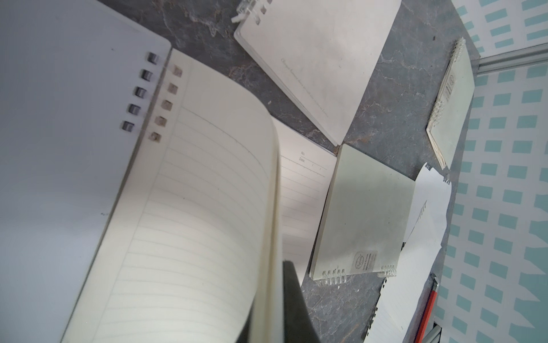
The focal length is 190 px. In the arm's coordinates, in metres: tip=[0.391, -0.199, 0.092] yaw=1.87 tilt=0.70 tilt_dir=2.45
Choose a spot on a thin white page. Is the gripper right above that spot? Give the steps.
Thin white page: at (309, 163)
Spot straight below the gripper: (226, 227)
Offset right in the picture ~ 0.093 m
Offset up in the picture ~ 0.041 m
Picture right, in the arm's axes = (cos(yaw), sin(yaw)) = (cos(1.87), sin(1.87)) = (-0.295, 0.956)
Picture up, in the arm's axes = (-sin(yaw), cos(yaw)) = (-0.956, -0.295)
Move = offset right * picture right + offset up * picture up = 0.093 * (-0.295, 0.956) + 0.041 * (-0.956, -0.295) = (-0.067, 0.077) m
New position = tip + move = (0.391, -0.199) + (-0.067, 0.077) = (0.324, -0.122) m
Distance to move = sqrt((-0.067)**2 + 0.077**2) = 0.102 m
Lined up (within 0.02 m)? 0.102 >= 0.02, so no
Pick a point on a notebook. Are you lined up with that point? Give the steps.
Notebook: at (314, 43)
Spot straight below the gripper: (226, 227)
Offset right in the picture ~ 0.091 m
Offset up in the picture ~ 0.151 m
Picture right, in the arm's axes = (cos(yaw), sin(yaw)) = (cos(1.87), sin(1.87)) = (-0.295, 0.956)
Picture up, in the arm's axes = (-sin(yaw), cos(yaw)) = (-0.956, -0.295)
Move = offset right * picture right + offset up * picture up = 0.091 * (-0.295, 0.956) + 0.151 * (-0.956, -0.295) = (-0.171, 0.042) m
New position = tip + move = (0.391, -0.199) + (-0.171, 0.042) = (0.220, -0.157) m
Distance to move = sqrt((-0.171)**2 + 0.042**2) = 0.176 m
Lined up (within 0.02 m)? 0.176 >= 0.02, so no
